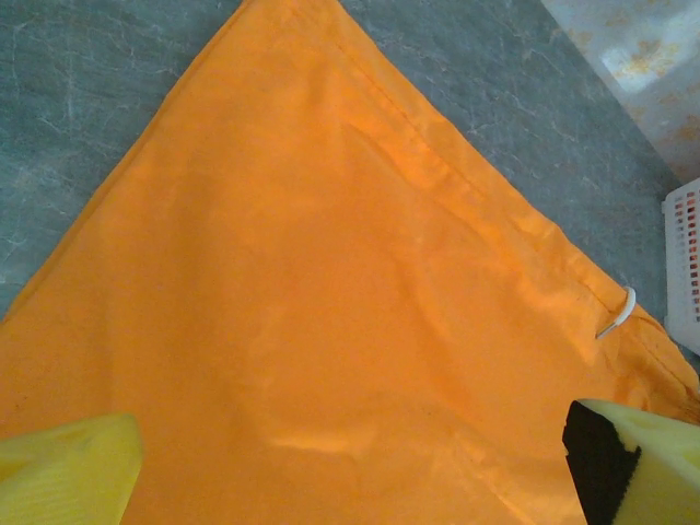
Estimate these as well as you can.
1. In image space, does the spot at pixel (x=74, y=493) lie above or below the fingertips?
below
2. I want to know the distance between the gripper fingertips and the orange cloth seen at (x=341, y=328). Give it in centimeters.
14.5
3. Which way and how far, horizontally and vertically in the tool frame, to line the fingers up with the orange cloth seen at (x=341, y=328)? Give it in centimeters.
left: 0.5, down: 6.4
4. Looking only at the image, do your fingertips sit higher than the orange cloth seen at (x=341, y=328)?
no
